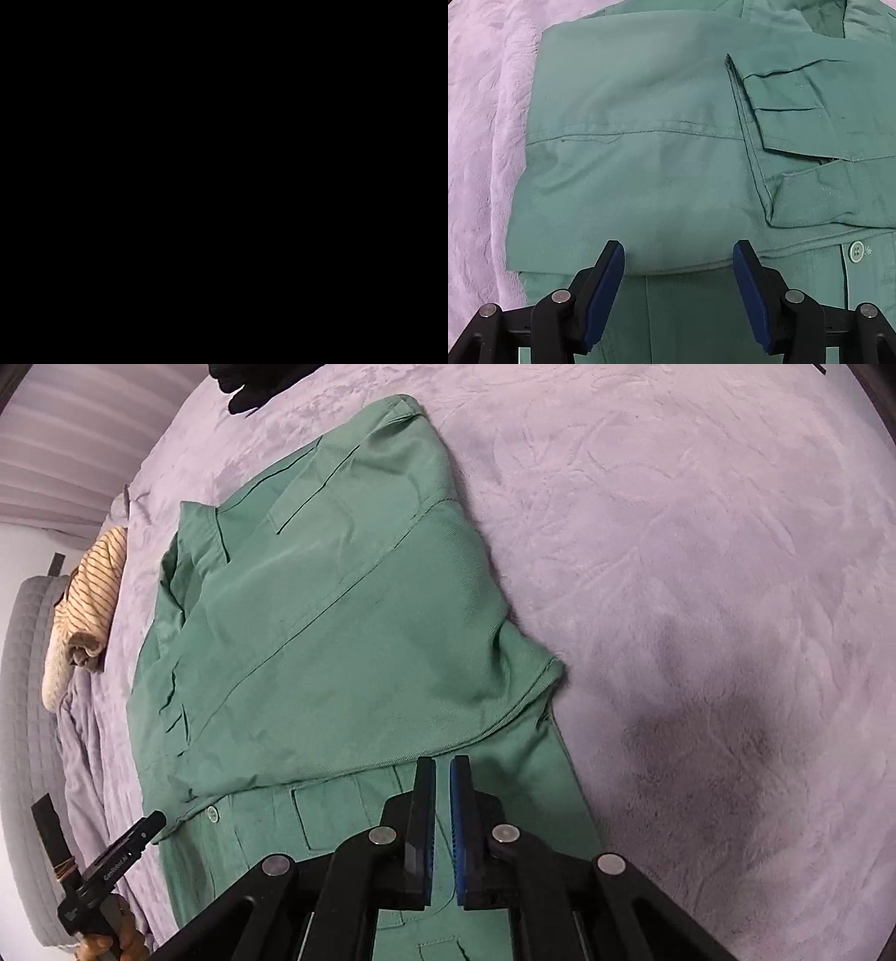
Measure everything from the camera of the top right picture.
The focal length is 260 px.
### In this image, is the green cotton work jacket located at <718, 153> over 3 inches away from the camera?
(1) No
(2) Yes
2

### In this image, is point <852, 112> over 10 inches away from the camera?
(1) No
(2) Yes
1

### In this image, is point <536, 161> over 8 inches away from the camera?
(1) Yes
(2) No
2

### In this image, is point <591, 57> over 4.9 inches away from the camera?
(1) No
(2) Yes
2

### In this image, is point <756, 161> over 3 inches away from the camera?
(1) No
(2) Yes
2

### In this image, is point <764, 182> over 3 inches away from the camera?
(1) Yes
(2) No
1

